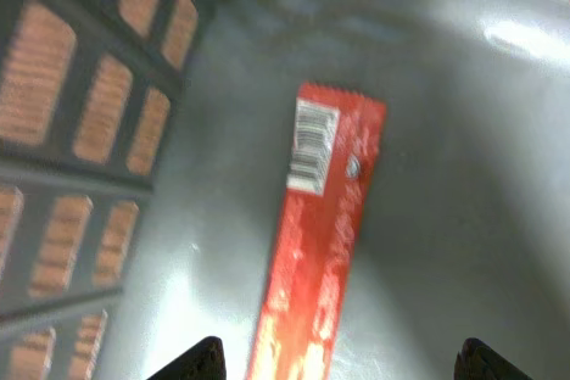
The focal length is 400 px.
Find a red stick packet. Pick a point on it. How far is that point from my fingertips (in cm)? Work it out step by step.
Where the fingertips would meet: at (333, 359), depth ≈ 9.5 cm
Red stick packet: at (341, 117), depth ≈ 15.1 cm
Forward = object depth − fingertip depth = 15.1 − 9.5 = 5.6 cm
Right of the fingertips ≈ 0.2 cm
Down from the fingertips ≈ -7.3 cm
Distance = √(forward² + right² + down²) = √(5.6² + 0.2² + (-7.3)²) = 9.2 cm
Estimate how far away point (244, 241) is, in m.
0.149
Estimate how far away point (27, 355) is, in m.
0.097
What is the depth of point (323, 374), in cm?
15.0
